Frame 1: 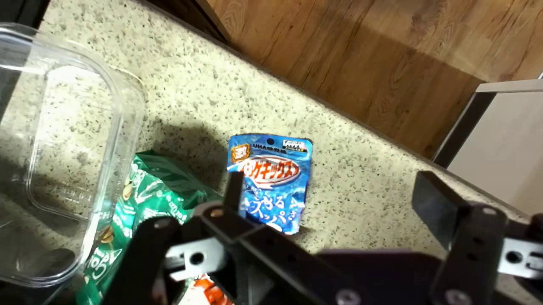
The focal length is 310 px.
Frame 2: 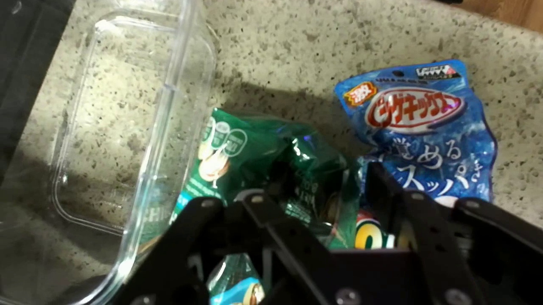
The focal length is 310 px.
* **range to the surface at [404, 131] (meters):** 0.179
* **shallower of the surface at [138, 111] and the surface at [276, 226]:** surface at [276, 226]
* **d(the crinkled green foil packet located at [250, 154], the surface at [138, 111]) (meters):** 0.116
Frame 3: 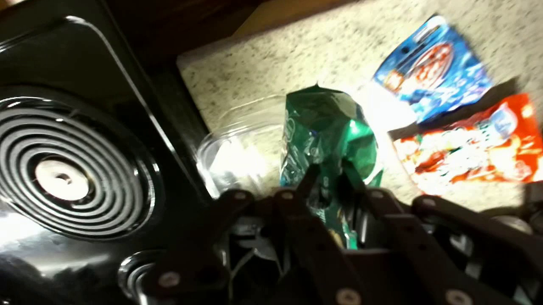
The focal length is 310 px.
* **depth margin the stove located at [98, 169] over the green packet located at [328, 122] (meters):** 0.193
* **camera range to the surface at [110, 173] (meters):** 0.358
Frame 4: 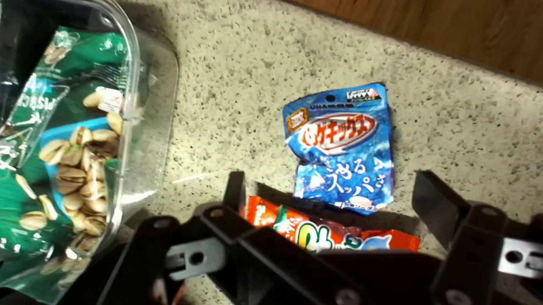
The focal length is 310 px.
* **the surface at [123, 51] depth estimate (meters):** 0.243
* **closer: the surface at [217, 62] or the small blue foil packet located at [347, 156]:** small blue foil packet located at [347, 156]
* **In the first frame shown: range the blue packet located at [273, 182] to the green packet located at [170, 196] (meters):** 0.096
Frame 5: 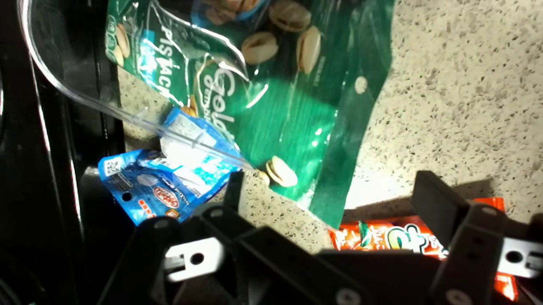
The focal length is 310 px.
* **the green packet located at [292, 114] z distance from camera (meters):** 0.150
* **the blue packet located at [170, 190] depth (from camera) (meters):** 0.269
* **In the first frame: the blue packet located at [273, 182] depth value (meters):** 0.297
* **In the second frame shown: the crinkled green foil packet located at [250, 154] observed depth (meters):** 0.153
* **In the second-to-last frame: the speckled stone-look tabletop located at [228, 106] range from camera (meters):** 0.276
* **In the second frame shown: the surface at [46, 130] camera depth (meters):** 0.231
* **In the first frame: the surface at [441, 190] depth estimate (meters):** 0.137
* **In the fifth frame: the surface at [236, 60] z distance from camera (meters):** 0.153
